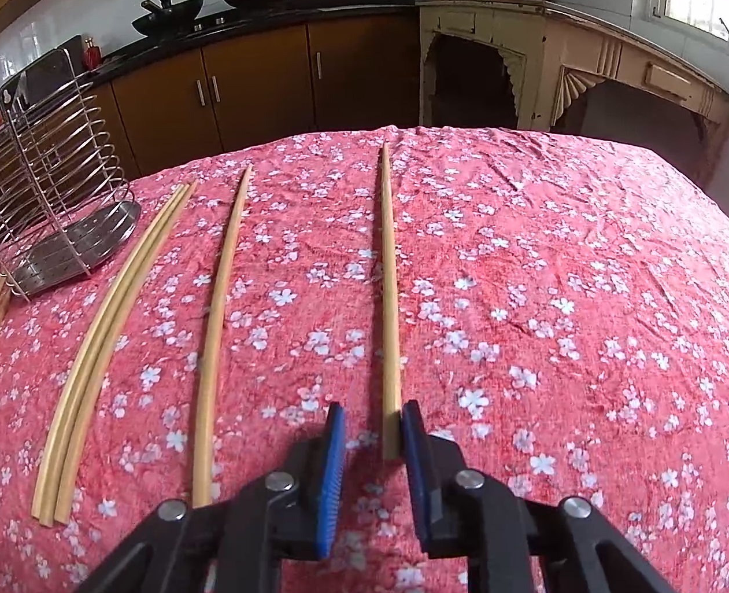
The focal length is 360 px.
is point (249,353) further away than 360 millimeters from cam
no
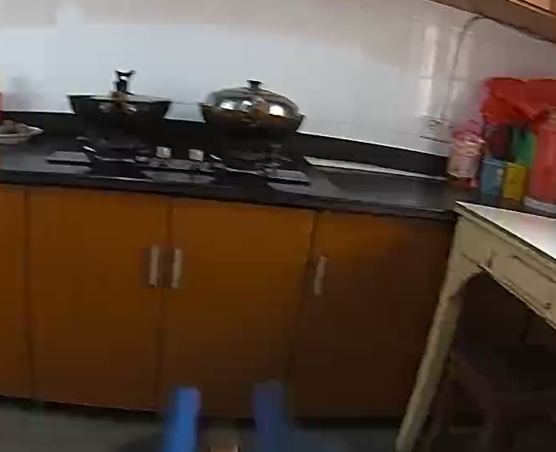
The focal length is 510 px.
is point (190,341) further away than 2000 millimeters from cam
no
